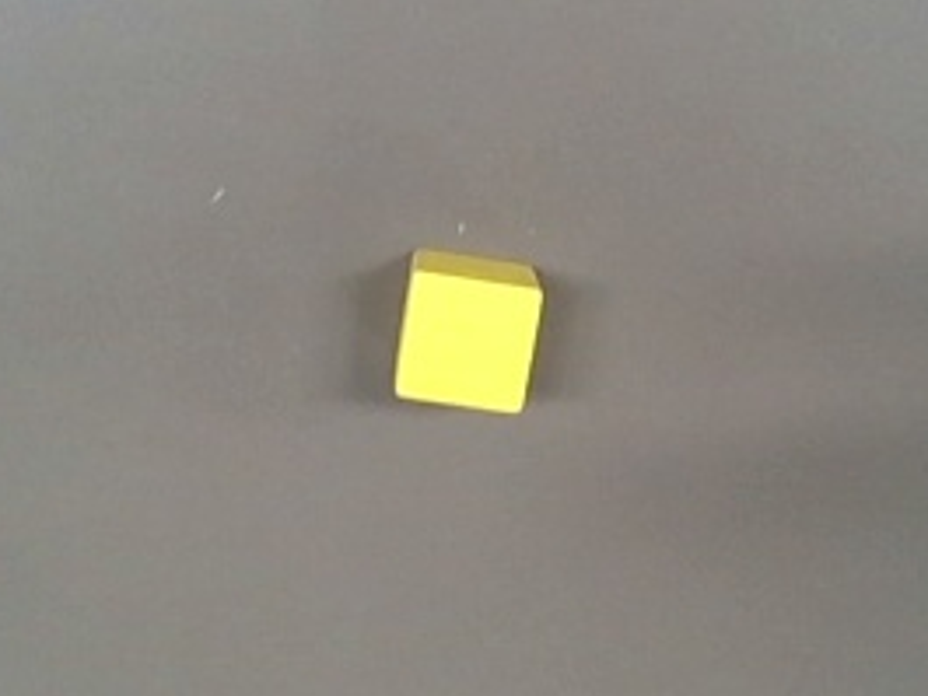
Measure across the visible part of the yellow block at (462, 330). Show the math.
Physical span ~ 4.9 cm
Endpoints: (405, 322), (534, 342)
Span in the image = sqrt((534 - 405)**2 + (342 - 322)**2) = 131 px
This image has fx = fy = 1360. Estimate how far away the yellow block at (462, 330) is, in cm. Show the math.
Depth = focal length * physical span / span in the image = 1360 * 4.9 / 131 = 50.9 cm
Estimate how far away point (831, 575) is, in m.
0.587
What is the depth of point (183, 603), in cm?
58.3
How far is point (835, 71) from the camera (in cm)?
54.3
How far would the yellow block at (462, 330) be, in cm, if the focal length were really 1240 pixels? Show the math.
Depth = focal length * physical span / span in the image = 1240 * 4.9 / 131 = 46.4 cm
